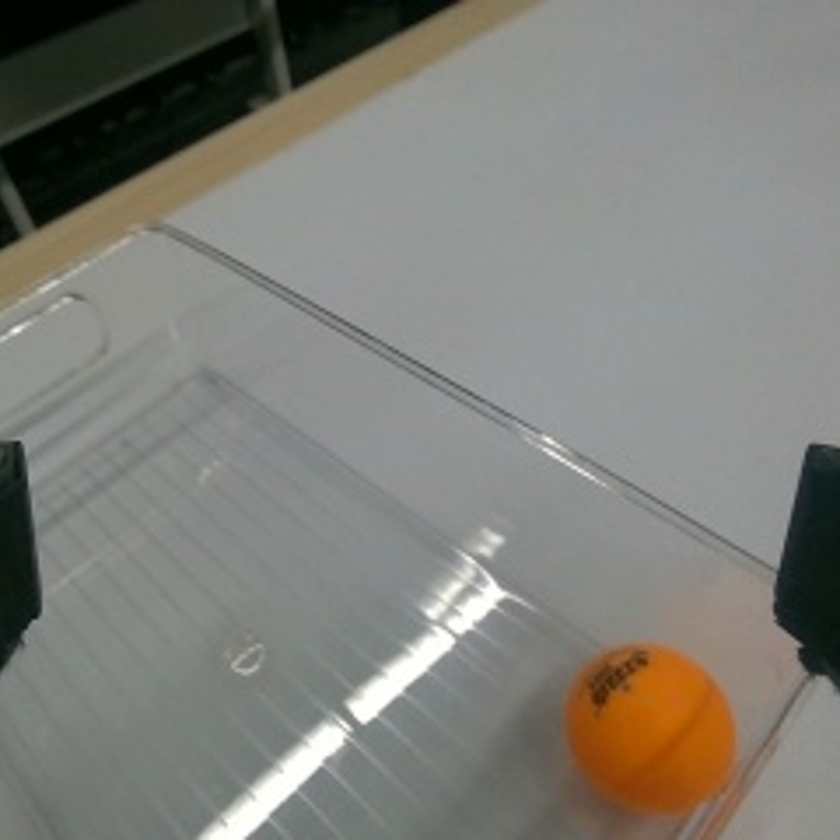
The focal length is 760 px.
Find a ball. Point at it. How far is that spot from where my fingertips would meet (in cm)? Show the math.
Where the fingertips would meet: pixel (404, 470), depth ≈ 11.4 cm
Ball: pixel (649, 726), depth ≈ 17.7 cm
Ahead = object depth − fingertip depth = 17.7 − 11.4 = 6.3 cm
Right of the fingertips ≈ 6.3 cm
Down from the fingertips ≈ 6.4 cm
Straight-line distance = √(ahead² + right² + down²) = √(6.3² + 6.3² + 6.4²) = 11.0 cm
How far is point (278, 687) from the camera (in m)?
0.242
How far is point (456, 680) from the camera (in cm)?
23.6
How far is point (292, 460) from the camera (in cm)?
30.6
